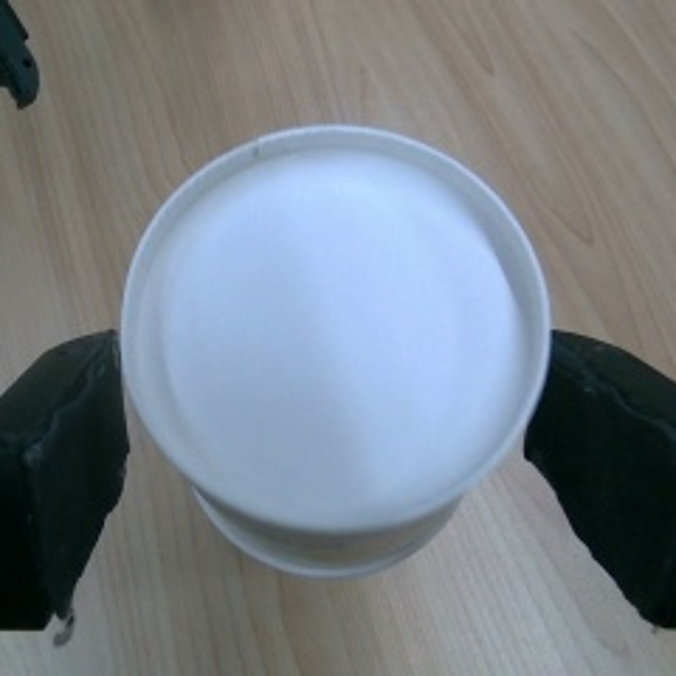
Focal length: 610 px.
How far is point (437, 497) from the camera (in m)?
0.07
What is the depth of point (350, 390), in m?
0.08
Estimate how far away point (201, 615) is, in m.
0.23
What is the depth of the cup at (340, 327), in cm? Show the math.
True span ≈ 5.4 cm
Endpoints: (189, 479), (484, 184)
Span in pixels = sqrt((484 - 189)^2 + (479 - 184)^2) = 417 px
Distance = focal length * true span / span in pixels = 610 * 5.4 / 417 = 7.9 cm
